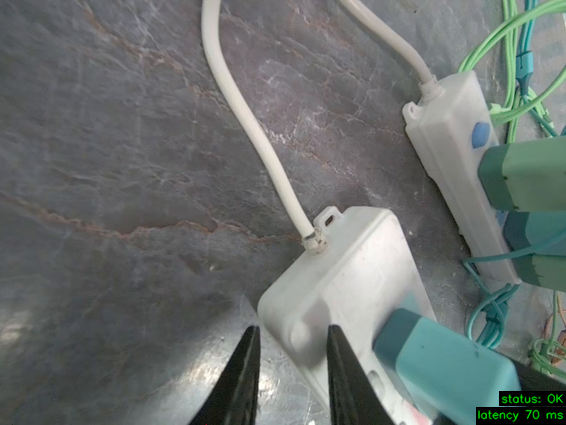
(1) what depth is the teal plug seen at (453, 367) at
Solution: 0.092 m
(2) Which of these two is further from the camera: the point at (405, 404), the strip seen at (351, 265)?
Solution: the point at (405, 404)
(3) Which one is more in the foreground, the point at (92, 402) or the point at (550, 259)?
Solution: the point at (92, 402)
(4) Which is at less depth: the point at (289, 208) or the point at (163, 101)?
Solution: the point at (163, 101)
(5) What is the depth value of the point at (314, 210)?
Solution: 0.129 m
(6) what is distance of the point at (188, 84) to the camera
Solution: 0.096 m
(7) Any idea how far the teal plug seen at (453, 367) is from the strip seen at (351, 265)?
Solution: 0.052 m
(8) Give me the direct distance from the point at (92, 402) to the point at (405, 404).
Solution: 0.142 m
